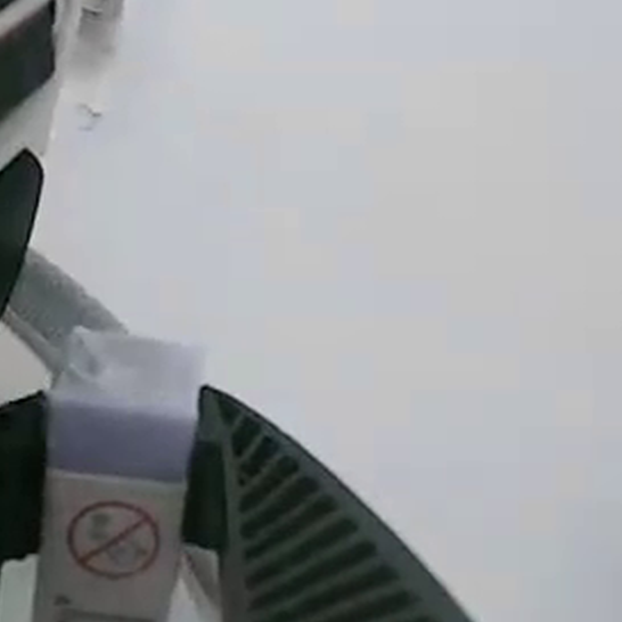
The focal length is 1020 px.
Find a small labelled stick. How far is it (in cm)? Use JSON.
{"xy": [112, 552], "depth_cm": 12.2}
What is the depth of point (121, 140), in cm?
57.7
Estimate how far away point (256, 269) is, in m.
0.517
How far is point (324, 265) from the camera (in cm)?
49.4
